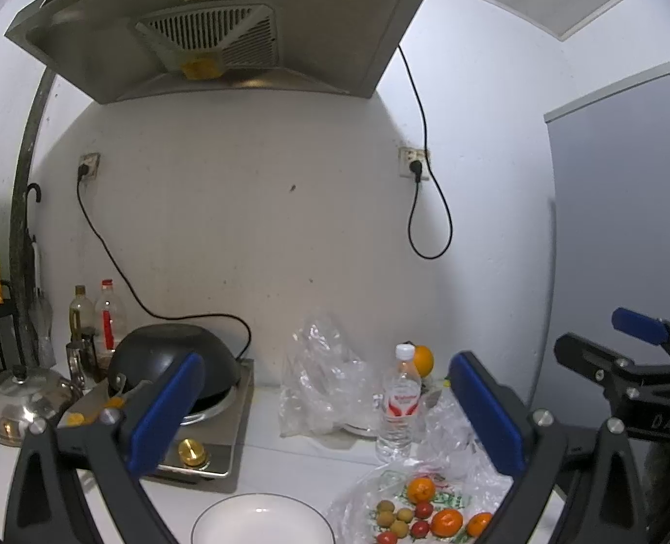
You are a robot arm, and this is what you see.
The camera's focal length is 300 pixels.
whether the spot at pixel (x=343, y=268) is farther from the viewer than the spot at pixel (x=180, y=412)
yes
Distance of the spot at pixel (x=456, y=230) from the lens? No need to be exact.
0.81 m
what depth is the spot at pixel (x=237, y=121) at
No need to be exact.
0.72 m
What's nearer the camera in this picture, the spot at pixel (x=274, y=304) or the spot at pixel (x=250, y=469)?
the spot at pixel (x=250, y=469)
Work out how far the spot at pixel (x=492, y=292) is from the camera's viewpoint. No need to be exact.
0.84 m
